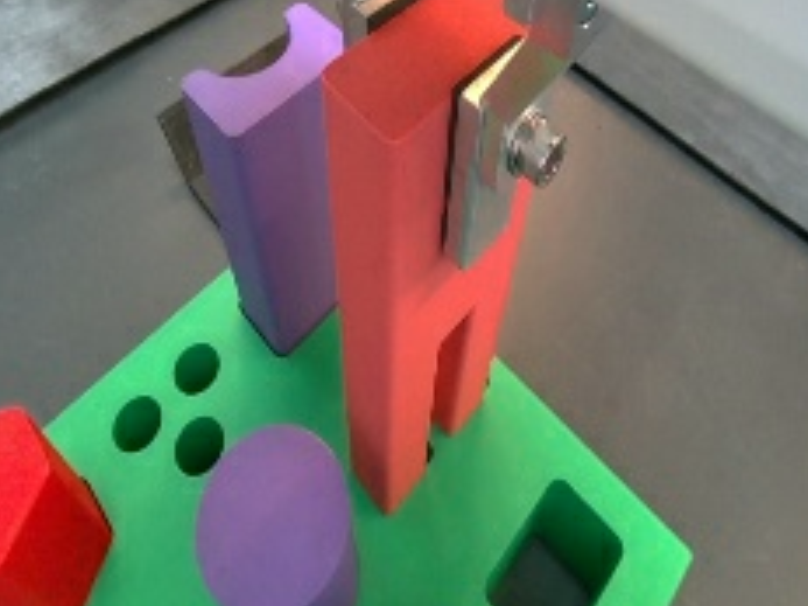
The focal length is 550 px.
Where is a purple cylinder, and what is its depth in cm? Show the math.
Position in the image: (278, 544)
Endpoints: (201, 558), (350, 539)
Span in pixels = √((350 - 201)² + (558 - 539)²) = 150 px
Real span ≈ 4.7 cm
Distance = focal length × real span / span in pixels = 550 × 4.7 / 150 = 17.2 cm
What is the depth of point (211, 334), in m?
0.27
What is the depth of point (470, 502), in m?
0.23
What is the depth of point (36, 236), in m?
0.37
